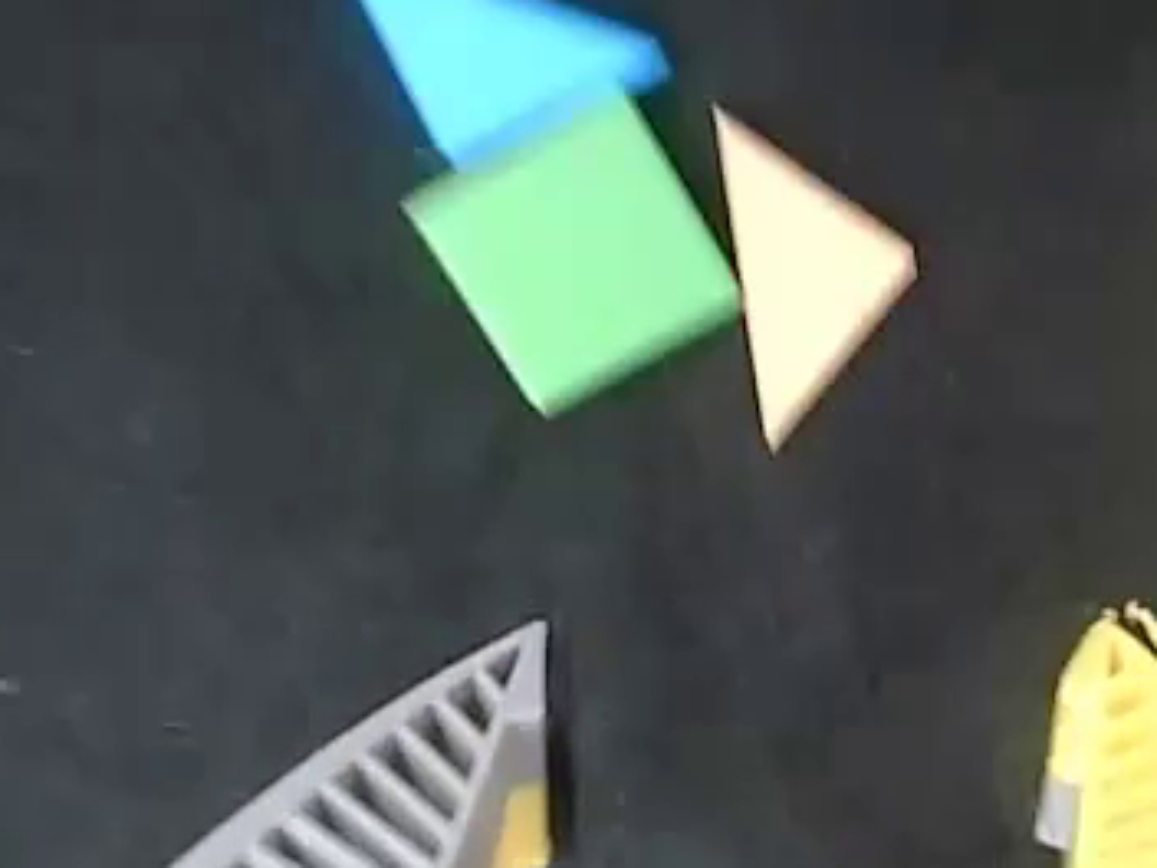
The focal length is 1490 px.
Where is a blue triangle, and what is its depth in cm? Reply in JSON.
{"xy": [488, 31], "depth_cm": 19.6}
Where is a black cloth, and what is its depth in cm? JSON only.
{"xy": [21, 498], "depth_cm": 22.9}
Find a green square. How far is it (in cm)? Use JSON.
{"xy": [580, 251], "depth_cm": 20.4}
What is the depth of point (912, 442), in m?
0.222
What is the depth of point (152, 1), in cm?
20.4
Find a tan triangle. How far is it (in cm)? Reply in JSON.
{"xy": [806, 284], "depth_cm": 21.0}
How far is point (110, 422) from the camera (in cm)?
22.4
